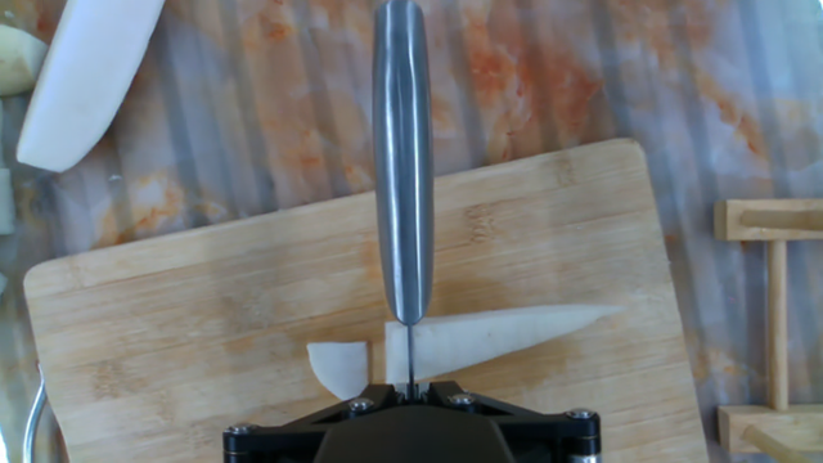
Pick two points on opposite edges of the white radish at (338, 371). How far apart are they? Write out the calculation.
Real size ≈ 2.8 cm
Endpoints: (314, 371), (368, 371)
Size in the image = 368 - 314 = 54 px
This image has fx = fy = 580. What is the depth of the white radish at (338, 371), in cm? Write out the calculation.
Depth = focal length × real size / size in the image = 580 × 2.8 / 54 = 30.1 cm
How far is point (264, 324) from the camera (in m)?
0.310
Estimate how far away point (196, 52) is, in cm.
32.5
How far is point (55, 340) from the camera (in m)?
0.312
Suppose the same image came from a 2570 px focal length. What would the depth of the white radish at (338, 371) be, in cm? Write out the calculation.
Depth = focal length × real size / size in the image = 2570 × 2.8 / 54 = 133.3 cm
